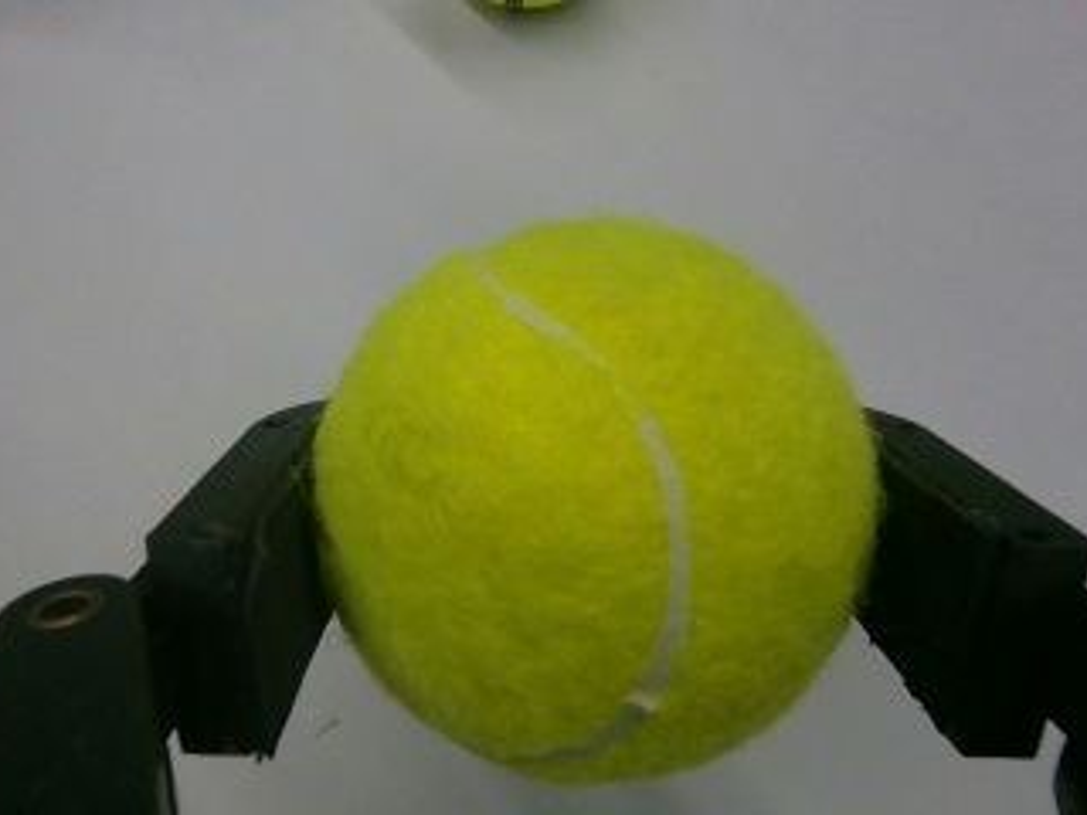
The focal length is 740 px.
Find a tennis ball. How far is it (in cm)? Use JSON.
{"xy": [596, 490], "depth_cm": 6.6}
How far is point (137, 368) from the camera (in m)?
0.198
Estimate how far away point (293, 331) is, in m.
0.204
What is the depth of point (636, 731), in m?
0.070
